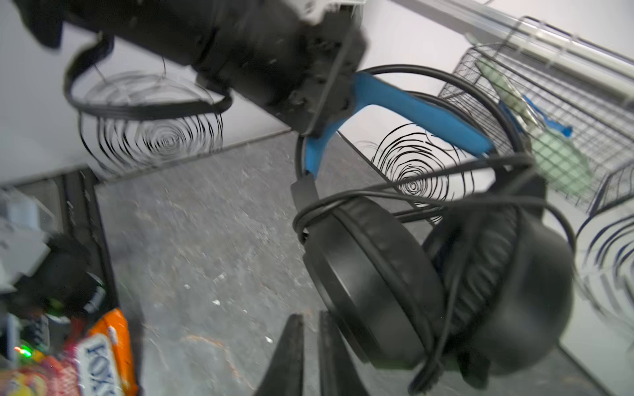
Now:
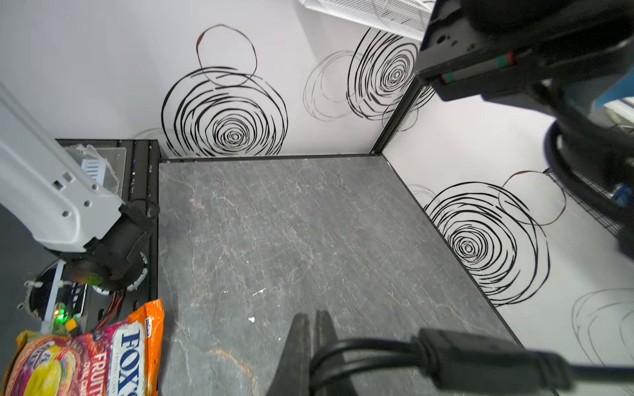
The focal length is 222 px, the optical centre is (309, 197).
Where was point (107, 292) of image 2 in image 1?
[67, 319]
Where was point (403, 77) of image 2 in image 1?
hidden
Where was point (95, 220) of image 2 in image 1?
[19, 259]
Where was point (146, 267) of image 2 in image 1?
[101, 287]
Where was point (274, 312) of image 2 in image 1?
[237, 290]
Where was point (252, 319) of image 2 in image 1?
[216, 301]
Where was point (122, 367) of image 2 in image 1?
[92, 374]
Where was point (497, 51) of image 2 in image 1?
moved
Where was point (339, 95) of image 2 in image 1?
hidden
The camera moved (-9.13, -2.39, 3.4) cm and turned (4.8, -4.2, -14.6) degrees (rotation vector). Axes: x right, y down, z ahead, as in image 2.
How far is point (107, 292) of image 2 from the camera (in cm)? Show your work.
In image 1: (67, 319)
Lens distortion: small, but non-square pixels can throw off triangulation
Depth by eye ~ 32.5 cm
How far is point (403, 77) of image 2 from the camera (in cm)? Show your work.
In image 1: hidden, so can't triangulate
Depth by eye ~ 68.2 cm
